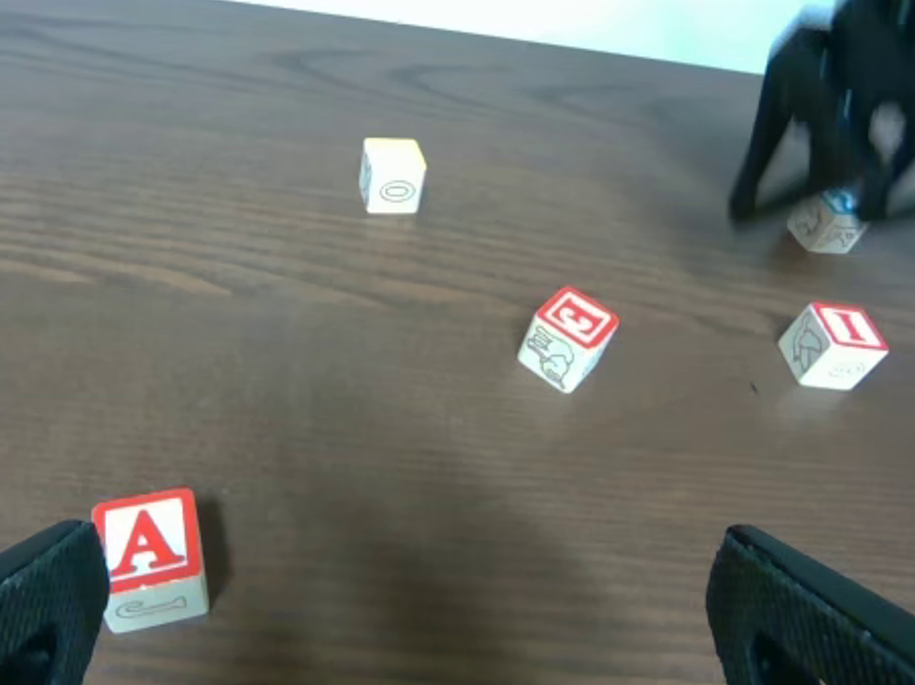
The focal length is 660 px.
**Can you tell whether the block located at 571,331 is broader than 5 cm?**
no

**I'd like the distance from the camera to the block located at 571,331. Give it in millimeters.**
286 mm, roughly.

